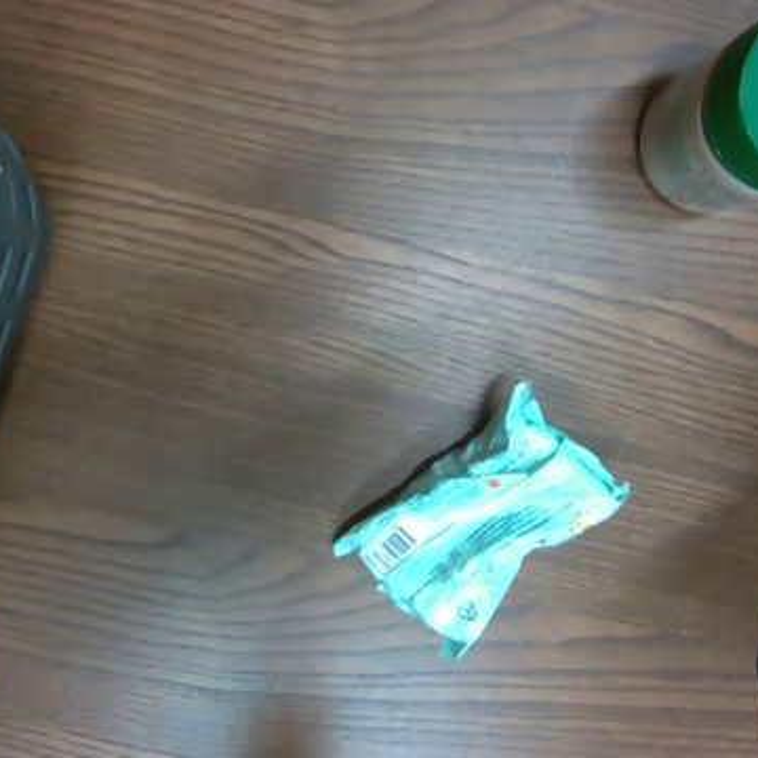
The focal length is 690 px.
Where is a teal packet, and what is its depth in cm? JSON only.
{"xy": [514, 493], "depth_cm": 31.1}
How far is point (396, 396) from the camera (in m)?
0.334
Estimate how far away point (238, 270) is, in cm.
32.6
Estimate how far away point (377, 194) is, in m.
0.322
